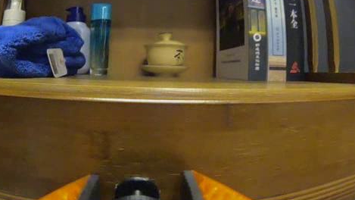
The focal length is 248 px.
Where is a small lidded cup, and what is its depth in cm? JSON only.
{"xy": [166, 52], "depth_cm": 42.9}
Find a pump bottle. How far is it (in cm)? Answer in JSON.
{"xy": [77, 40], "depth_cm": 32.6}
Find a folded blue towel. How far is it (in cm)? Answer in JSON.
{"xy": [0, 48], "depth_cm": 18.7}
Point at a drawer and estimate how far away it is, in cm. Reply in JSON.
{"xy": [137, 144], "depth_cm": 14.7}
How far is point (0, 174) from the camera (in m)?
0.14
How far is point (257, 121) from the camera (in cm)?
15.4
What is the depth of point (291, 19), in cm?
33.6
